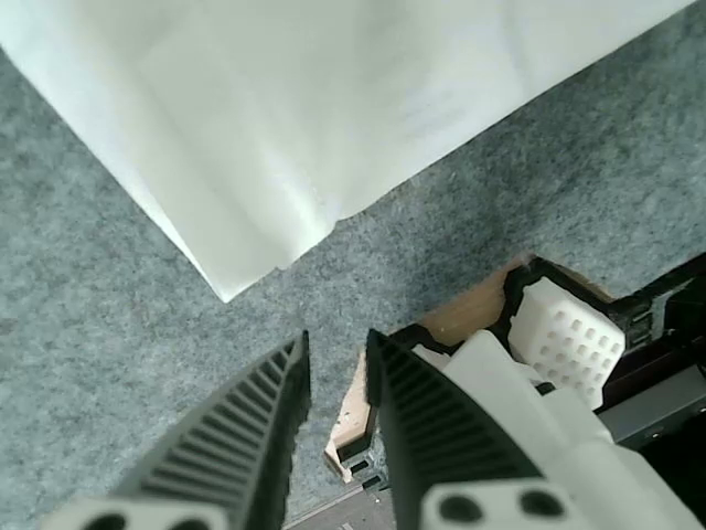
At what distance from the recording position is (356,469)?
0.23 meters

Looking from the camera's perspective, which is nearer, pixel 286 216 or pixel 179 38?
pixel 179 38

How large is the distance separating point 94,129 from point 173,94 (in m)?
0.02

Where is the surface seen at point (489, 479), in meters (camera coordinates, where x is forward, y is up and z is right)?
(0.079, -0.034, 0.022)

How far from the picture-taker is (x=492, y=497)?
0.07 m

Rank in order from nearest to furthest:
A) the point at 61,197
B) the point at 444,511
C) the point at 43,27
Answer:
the point at 444,511, the point at 43,27, the point at 61,197

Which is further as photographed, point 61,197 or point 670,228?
point 670,228

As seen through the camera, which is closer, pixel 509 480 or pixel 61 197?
pixel 509 480

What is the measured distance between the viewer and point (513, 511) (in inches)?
2.81

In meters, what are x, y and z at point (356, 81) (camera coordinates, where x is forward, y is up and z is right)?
(0.127, 0.047, 0.001)

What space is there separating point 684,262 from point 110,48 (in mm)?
230

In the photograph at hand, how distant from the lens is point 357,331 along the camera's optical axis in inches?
6.89

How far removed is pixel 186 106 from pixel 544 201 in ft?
0.39

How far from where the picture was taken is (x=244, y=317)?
0.16 metres

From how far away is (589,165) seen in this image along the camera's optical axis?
0.17 m

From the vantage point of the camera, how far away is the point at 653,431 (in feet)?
1.25

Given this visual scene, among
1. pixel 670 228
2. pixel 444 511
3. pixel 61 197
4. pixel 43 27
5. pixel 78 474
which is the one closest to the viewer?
pixel 444 511

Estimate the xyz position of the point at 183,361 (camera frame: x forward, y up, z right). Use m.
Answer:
(0.164, -0.031, -0.055)

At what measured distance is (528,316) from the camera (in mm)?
194

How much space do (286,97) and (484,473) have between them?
0.311 ft

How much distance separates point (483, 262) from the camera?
17.6 centimetres

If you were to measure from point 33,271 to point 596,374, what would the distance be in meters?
0.21

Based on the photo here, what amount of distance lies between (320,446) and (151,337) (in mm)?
92
